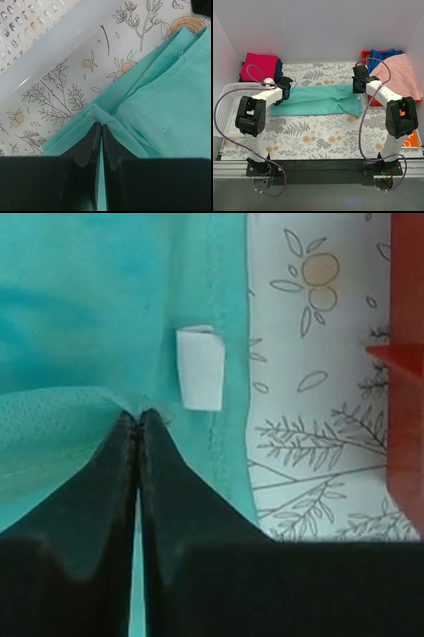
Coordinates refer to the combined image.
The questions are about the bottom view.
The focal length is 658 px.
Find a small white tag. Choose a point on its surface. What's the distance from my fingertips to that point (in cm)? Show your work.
Where the fingertips would meet: at (138, 425), depth ~ 14.9 cm
Small white tag: at (201, 367), depth ~ 21.9 cm
Ahead = object depth - fingertip depth = 21.9 - 14.9 = 7.0 cm
Right of the fingertips ~ 2.0 cm
Down from the fingertips ~ -1.0 cm
Total distance = sqrt(ahead**2 + right**2 + down**2) = sqrt(7.0**2 + 2.0**2 + (-1.0)**2) = 7.3 cm
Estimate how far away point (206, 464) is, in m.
0.230
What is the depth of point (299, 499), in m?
0.239
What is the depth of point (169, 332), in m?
0.221
